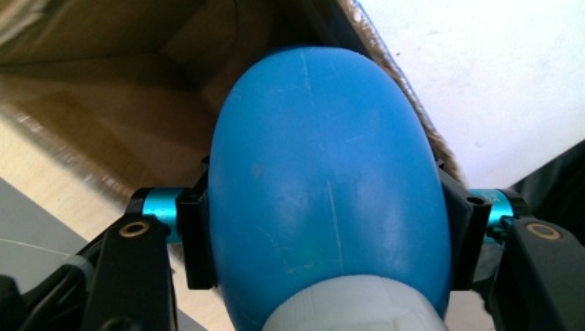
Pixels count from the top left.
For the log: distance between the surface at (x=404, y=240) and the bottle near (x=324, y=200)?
2.0 cm

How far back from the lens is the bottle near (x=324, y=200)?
6.7 cm

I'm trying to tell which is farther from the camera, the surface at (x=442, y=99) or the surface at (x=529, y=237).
the surface at (x=442, y=99)

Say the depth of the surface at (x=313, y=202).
6.7 cm

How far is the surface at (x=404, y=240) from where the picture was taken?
6.8 cm

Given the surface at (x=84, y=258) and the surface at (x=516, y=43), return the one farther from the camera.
the surface at (x=516, y=43)

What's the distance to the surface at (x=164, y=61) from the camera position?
22.0 cm

